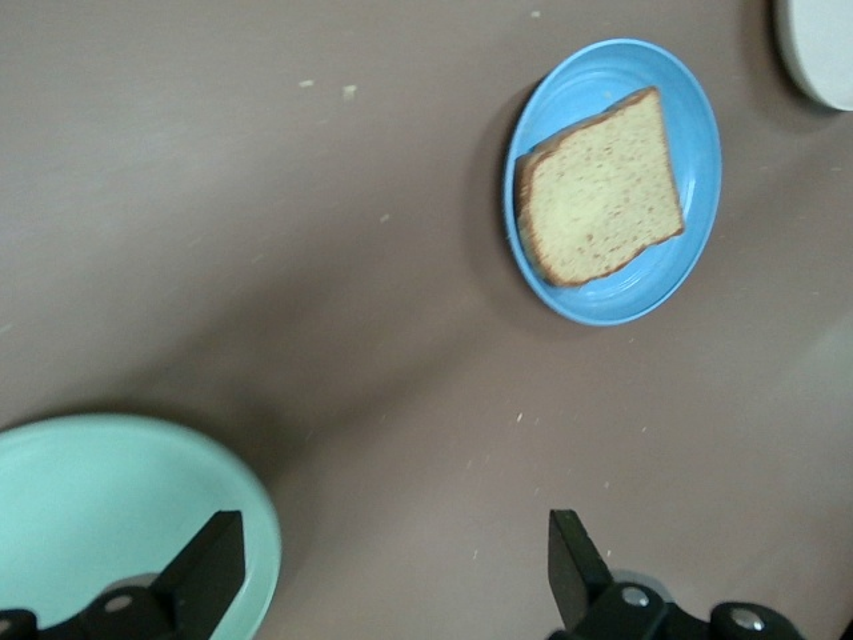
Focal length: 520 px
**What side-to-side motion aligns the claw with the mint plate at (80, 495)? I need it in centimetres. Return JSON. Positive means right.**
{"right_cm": -19}

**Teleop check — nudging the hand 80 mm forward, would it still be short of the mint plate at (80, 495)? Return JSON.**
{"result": true}

